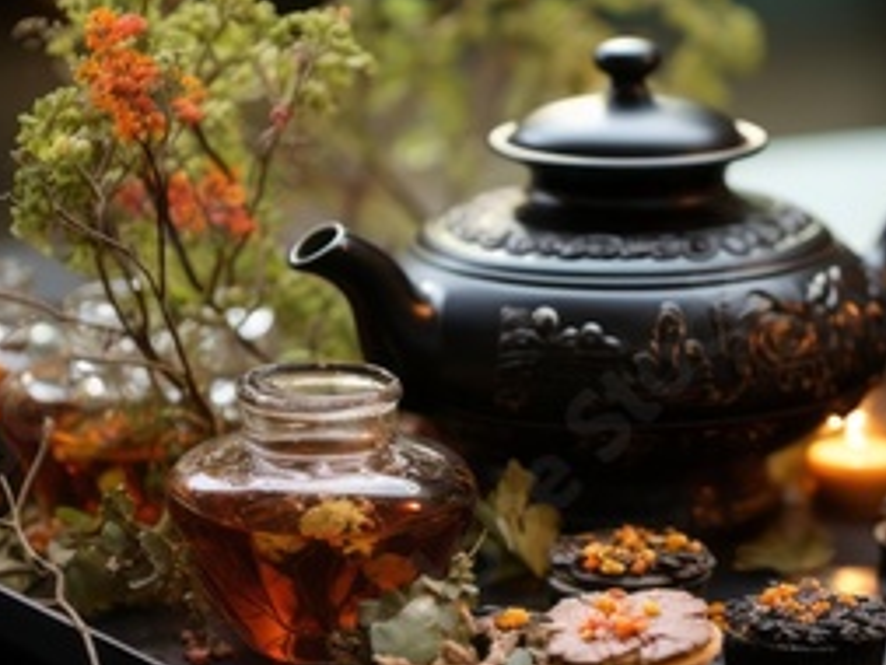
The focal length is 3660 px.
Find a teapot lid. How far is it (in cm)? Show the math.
Location: (628, 124)
Edges: (488, 138), (758, 127)
Apparent size = √((758 − 488)² + (138 − 127)²) = 270 px
Real size ≈ 9.2 cm
Depth = focal length × real size ÷ apparent size = 3660 × 9.2 ÷ 270 = 124.7 cm
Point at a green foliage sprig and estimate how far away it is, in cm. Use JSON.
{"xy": [183, 159], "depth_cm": 125.2}
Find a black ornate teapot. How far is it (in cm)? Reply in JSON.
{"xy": [628, 306], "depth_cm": 122.4}
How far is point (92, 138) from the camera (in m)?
1.184
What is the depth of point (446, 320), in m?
1.236
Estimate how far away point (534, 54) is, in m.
1.596
